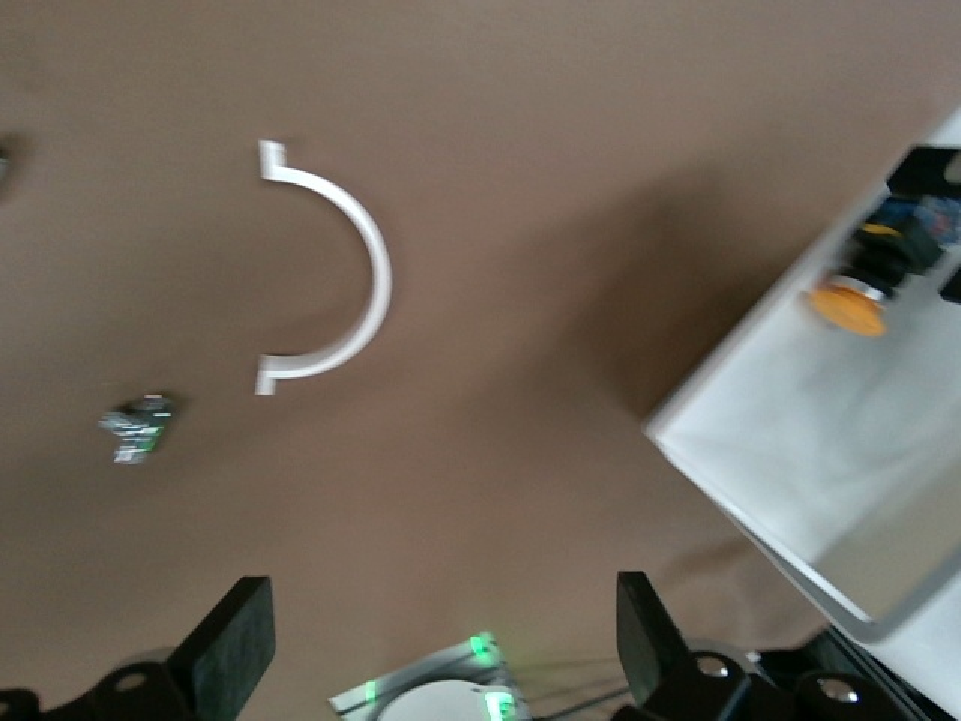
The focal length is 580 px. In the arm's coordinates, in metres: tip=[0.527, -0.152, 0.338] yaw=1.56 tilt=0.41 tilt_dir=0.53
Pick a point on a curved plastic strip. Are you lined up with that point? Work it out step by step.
Curved plastic strip: at (275, 367)
Spot straight below the gripper: (377, 275)
Error right in the picture ≈ -0.088 m
Error up in the picture ≈ -0.069 m
Picture right, in the arm's axes = (cos(yaw), sin(yaw)) = (cos(1.56), sin(1.56)) = (0.011, 1.000)
Picture up, in the arm's axes = (-sin(yaw), cos(yaw)) = (-1.000, 0.011)
Move = error right · picture right + error up · picture up = -0.088 · (0.011, 1.000) + (-0.069) · (-1.000, 0.011) = (0.068, -0.089) m
New position = tip + move = (0.527, -0.152) + (0.068, -0.089) = (0.595, -0.241) m
Length of the move = √(0.068² + (-0.089)²) = 0.112 m
Lined up (within 0.02 m)? 0.112 ≥ 0.02, so no
